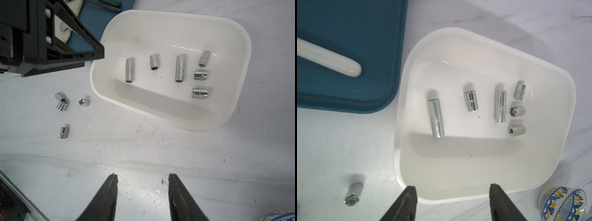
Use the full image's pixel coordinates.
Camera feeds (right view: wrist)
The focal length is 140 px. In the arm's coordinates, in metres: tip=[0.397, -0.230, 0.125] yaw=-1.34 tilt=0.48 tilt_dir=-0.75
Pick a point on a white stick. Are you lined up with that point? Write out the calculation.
White stick: at (306, 46)
Spot straight below the gripper: (418, 137)
Offset right in the picture ≈ -0.095 m
Offset up in the picture ≈ 0.098 m
Picture right, in the arm's axes = (cos(yaw), sin(yaw)) = (cos(-1.34), sin(-1.34)) = (0.229, -0.973)
Picture up, in the arm's axes = (-sin(yaw), cos(yaw)) = (0.973, 0.229)
Move = offset right × picture right + offset up × picture up = -0.095 × (0.229, -0.973) + 0.098 × (0.973, 0.229) = (0.074, 0.115) m
New position = tip + move = (0.397, -0.230) + (0.074, 0.115) = (0.471, -0.115) m
Distance to move = √(0.074² + 0.115²) = 0.137 m
Lined up (within 0.02 m)? 0.137 ≥ 0.02, so no
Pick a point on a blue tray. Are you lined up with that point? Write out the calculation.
Blue tray: at (312, 80)
Spot straight below the gripper: (418, 137)
Offset right in the picture ≈ -0.101 m
Offset up in the picture ≈ 0.071 m
Picture right, in the arm's axes = (cos(yaw), sin(yaw)) = (cos(-1.34), sin(-1.34)) = (0.229, -0.973)
Picture up, in the arm's axes = (-sin(yaw), cos(yaw)) = (0.973, 0.229)
Move = offset right × picture right + offset up × picture up = -0.101 × (0.229, -0.973) + 0.071 × (0.973, 0.229) = (0.046, 0.115) m
New position = tip + move = (0.397, -0.230) + (0.046, 0.115) = (0.443, -0.115) m
Distance to move = √(0.046² + 0.115²) = 0.124 m
Lined up (within 0.02 m)? 0.124 ≥ 0.02, so no
